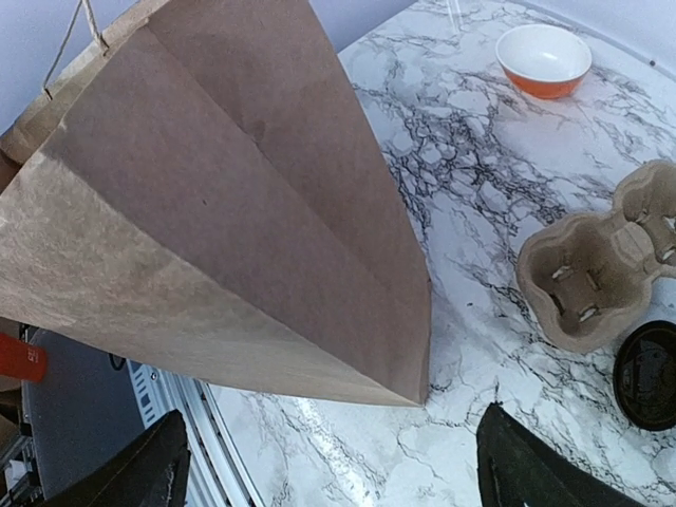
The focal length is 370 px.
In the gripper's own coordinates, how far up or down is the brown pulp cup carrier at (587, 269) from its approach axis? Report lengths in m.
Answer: 0.045 metres down
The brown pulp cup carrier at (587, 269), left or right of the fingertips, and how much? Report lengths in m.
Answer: 0.229 metres to the right
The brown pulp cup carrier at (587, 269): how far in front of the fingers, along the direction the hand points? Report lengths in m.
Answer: 0.170 metres
